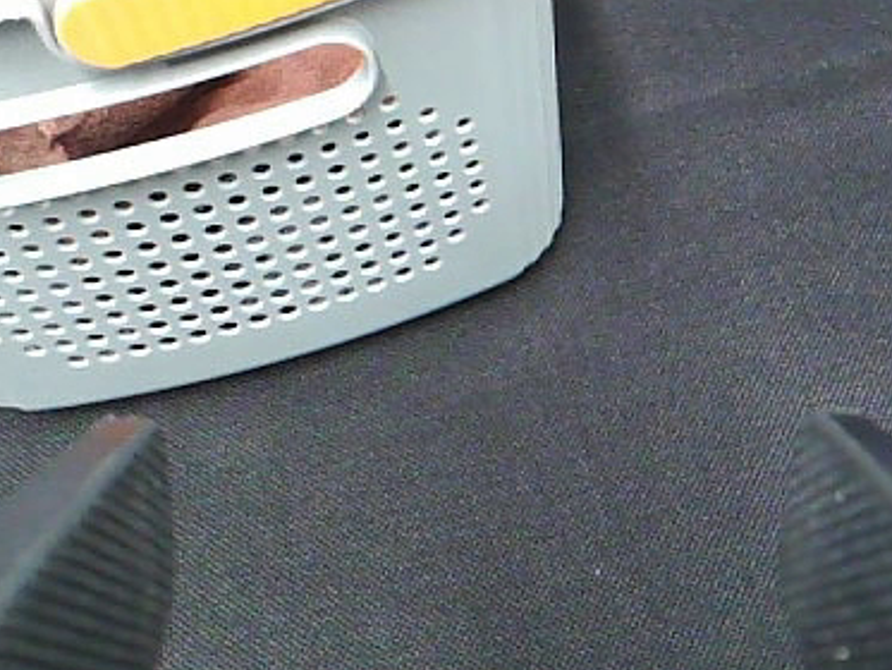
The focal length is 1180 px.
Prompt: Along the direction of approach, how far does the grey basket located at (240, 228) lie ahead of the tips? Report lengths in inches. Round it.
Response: 9

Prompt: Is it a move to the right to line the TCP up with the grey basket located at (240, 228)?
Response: Nope.

